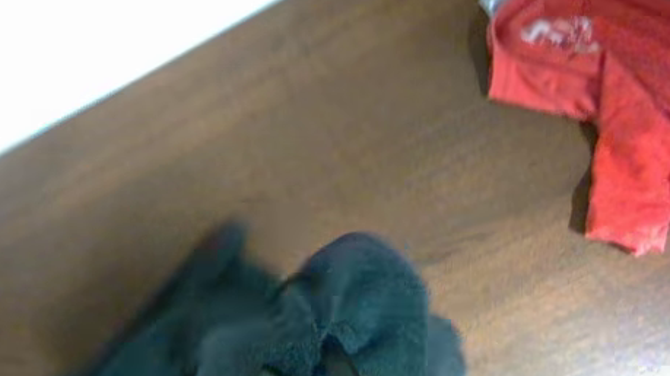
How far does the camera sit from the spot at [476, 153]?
Roughly 0.536 meters
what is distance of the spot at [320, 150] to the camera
Roughly 0.571 meters
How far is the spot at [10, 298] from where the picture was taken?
Roughly 0.575 meters
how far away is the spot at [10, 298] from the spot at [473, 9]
Roughly 0.691 meters
